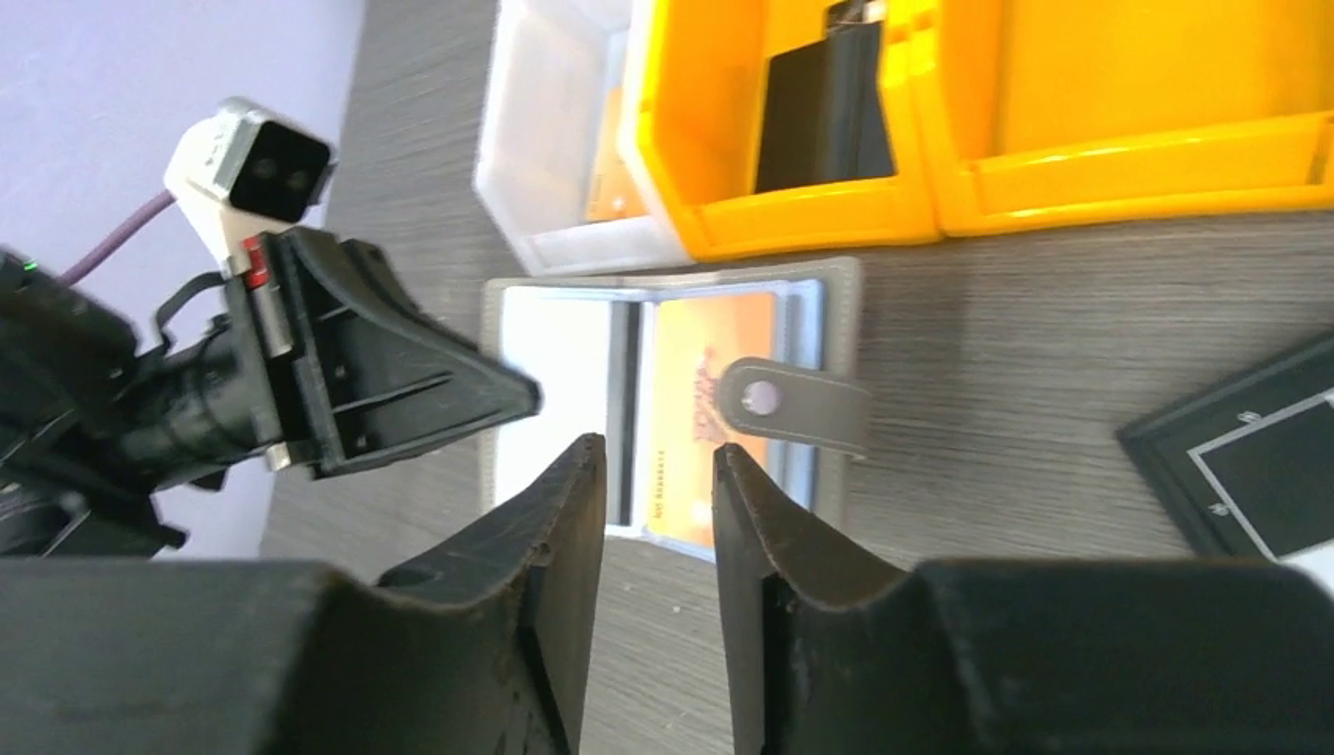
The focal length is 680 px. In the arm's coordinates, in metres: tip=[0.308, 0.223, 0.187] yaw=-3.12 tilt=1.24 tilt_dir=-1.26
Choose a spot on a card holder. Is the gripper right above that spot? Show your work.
Card holder: pixel (785, 401)
Going straight down, the gripper lands at: (821, 483)
Error right in the picture ≈ 0.006 m (as if seen from straight overhead; perspective puts the point's pixel left of the landing spot)
Error up in the picture ≈ 0.020 m
Picture right, in the arm's axes = (cos(yaw), sin(yaw)) = (cos(-3.12), sin(-3.12)) = (-1.000, -0.022)
Picture up, in the arm's axes = (-sin(yaw), cos(yaw)) = (0.022, -1.000)
Move = error right * picture right + error up * picture up = 0.006 * (-1.000, -0.022) + 0.020 * (0.022, -1.000) = (-0.006, -0.020) m
Target = tip + move = (0.308, 0.223) + (-0.006, -0.020) = (0.302, 0.203) m
Distance to move = sqrt((-0.006)^2 + (-0.020)^2) = 0.021 m
Lined up (within 0.02 m)? 0.021 >= 0.02, so no
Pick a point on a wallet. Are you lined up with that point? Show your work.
Wallet: pixel (688, 362)
Going straight down, the gripper lands at: (821, 483)
Error right in the picture ≈ -0.047 m
Error up in the picture ≈ 0.046 m
Picture right, in the arm's axes = (cos(yaw), sin(yaw)) = (cos(-3.12), sin(-3.12)) = (-1.000, -0.022)
Picture up, in the arm's axes = (-sin(yaw), cos(yaw)) = (0.022, -1.000)
Move = error right * picture right + error up * picture up = -0.047 * (-1.000, -0.022) + 0.046 * (0.022, -1.000) = (0.048, -0.045) m
Target = tip + move = (0.308, 0.223) + (0.048, -0.045) = (0.356, 0.178) m
Distance to move = sqrt(0.048^2 + (-0.045)^2) = 0.066 m
Lined up (within 0.02 m)? 0.066 >= 0.02, so no
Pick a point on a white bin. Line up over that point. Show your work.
White bin: pixel (562, 38)
Going straight down, the gripper lands at: (821, 483)
Error right in the picture ≈ -0.171 m
Error up in the picture ≈ 0.277 m
Picture right, in the arm's axes = (cos(yaw), sin(yaw)) = (cos(-3.12), sin(-3.12)) = (-1.000, -0.022)
Picture up, in the arm's axes = (-sin(yaw), cos(yaw)) = (0.022, -1.000)
Move = error right * picture right + error up * picture up = -0.171 * (-1.000, -0.022) + 0.277 * (0.022, -1.000) = (0.177, -0.273) m
Target = tip + move = (0.308, 0.223) + (0.177, -0.273) = (0.485, -0.050) m
Distance to move = sqrt(0.177^2 + (-0.273)^2) = 0.325 m
Lined up before moving (within 0.02 m)? 0.325 >= 0.02, so no
